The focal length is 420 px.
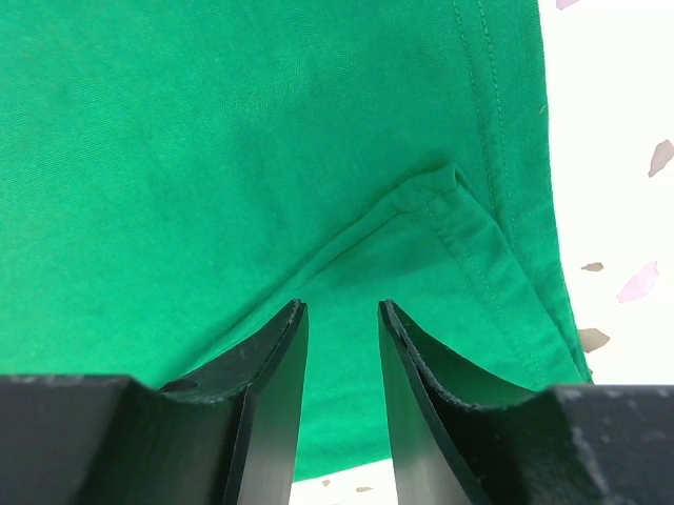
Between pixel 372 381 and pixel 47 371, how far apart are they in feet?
0.560

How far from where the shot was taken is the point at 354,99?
5.16 inches

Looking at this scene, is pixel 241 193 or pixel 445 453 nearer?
pixel 445 453

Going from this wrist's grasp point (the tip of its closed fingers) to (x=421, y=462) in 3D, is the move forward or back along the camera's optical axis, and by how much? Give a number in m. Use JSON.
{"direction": "back", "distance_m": 0.080}

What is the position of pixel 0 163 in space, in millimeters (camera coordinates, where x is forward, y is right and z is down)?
(150, -126, -35)

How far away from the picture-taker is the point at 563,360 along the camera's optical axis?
0.599ft

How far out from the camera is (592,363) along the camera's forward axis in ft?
0.632

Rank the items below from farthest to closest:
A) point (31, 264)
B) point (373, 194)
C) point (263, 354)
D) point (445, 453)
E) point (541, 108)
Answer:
point (31, 264) → point (373, 194) → point (541, 108) → point (263, 354) → point (445, 453)

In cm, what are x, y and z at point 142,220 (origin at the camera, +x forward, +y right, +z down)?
(16.1, -7.9, -1.5)

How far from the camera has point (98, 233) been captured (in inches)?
6.50

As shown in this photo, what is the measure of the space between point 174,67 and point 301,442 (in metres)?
0.198

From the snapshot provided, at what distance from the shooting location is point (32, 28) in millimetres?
125

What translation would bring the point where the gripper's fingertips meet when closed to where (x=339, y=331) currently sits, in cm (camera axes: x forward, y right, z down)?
(3.8, -0.1, 1.5)

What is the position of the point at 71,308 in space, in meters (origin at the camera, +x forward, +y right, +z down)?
(0.190, -0.127, 0.023)

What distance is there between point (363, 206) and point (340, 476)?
19.0cm

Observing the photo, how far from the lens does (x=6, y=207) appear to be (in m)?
0.161

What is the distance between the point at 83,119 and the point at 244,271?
0.078 m

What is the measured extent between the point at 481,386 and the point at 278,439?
1.74 inches

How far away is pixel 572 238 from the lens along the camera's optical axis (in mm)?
156

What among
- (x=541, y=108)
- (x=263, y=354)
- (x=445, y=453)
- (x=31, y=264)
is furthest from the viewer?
(x=31, y=264)

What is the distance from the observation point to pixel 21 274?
0.179 meters

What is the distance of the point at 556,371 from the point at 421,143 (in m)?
0.126

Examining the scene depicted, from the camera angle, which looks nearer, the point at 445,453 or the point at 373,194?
the point at 445,453

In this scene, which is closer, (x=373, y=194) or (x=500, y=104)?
(x=500, y=104)

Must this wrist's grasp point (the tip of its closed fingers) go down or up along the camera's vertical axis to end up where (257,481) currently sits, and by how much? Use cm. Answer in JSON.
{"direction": "down", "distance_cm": 2.0}

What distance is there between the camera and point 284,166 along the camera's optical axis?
14.5 centimetres

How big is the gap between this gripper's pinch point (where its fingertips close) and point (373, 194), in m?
0.043
